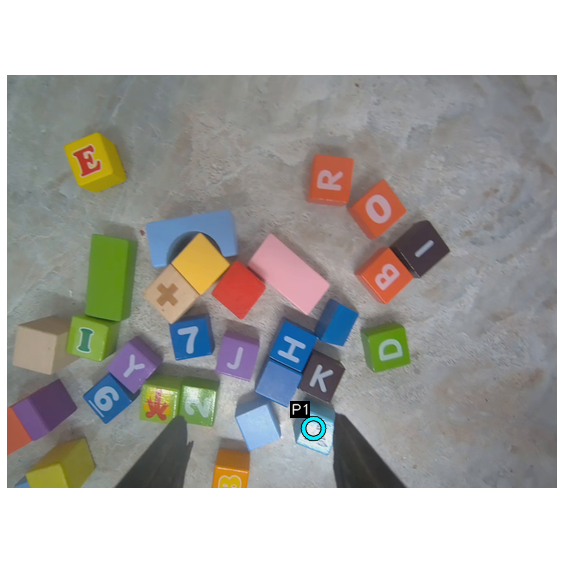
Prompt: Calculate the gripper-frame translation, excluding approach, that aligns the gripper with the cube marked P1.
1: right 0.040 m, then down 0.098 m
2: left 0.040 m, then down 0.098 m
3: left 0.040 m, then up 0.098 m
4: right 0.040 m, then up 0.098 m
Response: 1: right 0.040 m, then down 0.098 m

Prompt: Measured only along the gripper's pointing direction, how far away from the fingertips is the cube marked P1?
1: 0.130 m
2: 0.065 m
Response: 2: 0.065 m

